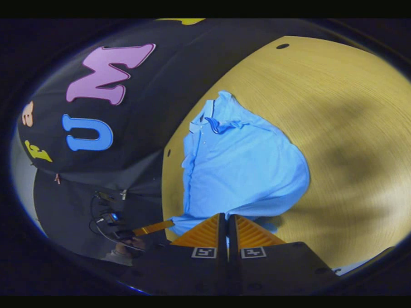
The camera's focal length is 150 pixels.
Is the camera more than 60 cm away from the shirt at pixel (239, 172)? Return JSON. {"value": false}
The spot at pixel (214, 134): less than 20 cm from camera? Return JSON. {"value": false}
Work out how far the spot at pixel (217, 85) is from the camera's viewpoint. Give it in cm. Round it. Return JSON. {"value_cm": 53}
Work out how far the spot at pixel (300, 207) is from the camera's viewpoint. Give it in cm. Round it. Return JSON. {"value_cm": 16}
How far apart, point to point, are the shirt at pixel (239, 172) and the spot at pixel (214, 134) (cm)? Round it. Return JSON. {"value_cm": 17}
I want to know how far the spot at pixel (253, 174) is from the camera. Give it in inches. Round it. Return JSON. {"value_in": 10}
